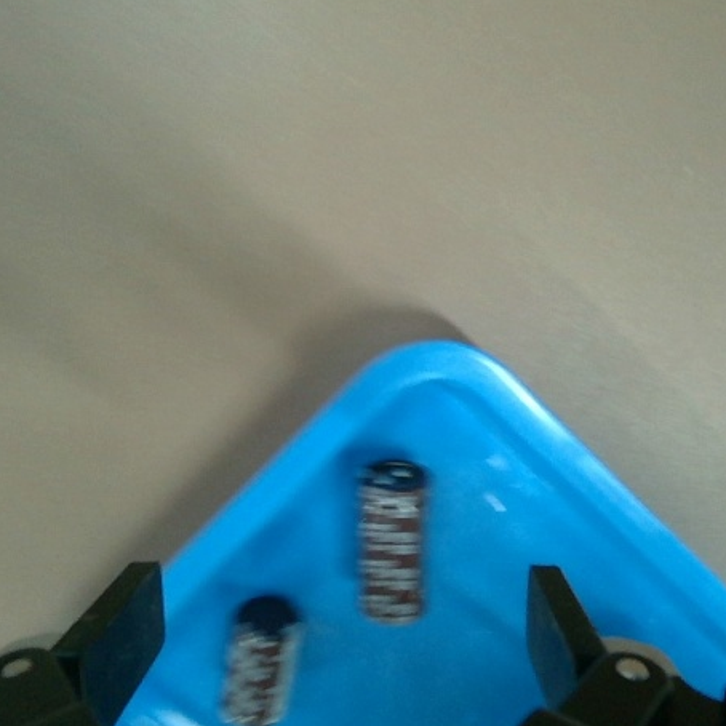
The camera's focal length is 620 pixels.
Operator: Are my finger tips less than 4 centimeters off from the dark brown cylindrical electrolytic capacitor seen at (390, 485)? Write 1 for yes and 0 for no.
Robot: 0
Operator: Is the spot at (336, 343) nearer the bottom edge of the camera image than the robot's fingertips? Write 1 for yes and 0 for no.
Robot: 0
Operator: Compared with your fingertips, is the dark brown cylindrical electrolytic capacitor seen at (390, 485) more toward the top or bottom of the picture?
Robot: top
